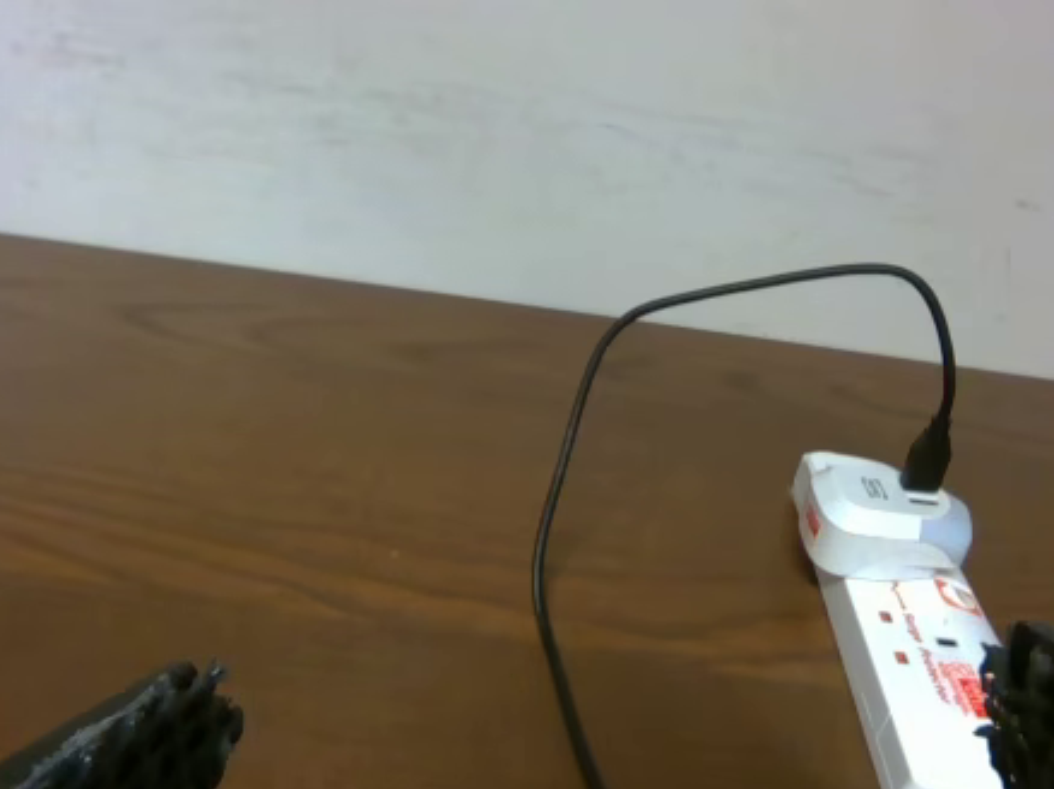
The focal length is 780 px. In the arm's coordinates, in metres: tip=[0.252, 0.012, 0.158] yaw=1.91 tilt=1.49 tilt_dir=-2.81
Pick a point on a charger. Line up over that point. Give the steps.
Charger: at (867, 499)
Where the gripper would land: below the picture
Offset right in the picture ≈ 0.135 m
Offset up in the picture ≈ 0.213 m
Picture right, in the arm's axes = (cos(yaw), sin(yaw)) = (cos(1.91), sin(1.91)) = (-0.333, 0.943)
Picture up, in the arm's axes = (-sin(yaw), cos(yaw)) = (-0.943, -0.333)
Move = offset right × picture right + offset up × picture up = 0.135 × (-0.333, 0.943) + 0.213 × (-0.943, -0.333) = (-0.246, 0.056) m
Target = tip + move = (0.252, 0.012) + (-0.246, 0.056) = (0.006, 0.068) m
Length of the move = √((-0.246)² + 0.056²) = 0.252 m
Lined up already (within 0.02 m)? 0.252 ≥ 0.02, so no
